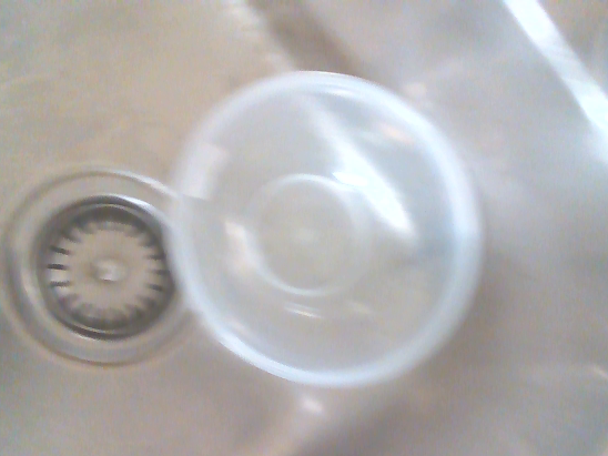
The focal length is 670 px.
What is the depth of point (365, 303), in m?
0.413
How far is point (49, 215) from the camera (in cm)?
41.5
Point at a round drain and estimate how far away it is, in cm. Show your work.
Location: (104, 274)
Edge pixels: (85, 201), (120, 338)
Apparent size = sqrt((120 - 85)^2 + (338 - 201)^2) = 141 px
Actual size ≈ 8.7 cm
Depth = focal length * actual size / apparent size = 670 * 8.7 / 141 = 41.3 cm
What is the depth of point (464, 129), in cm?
41.2
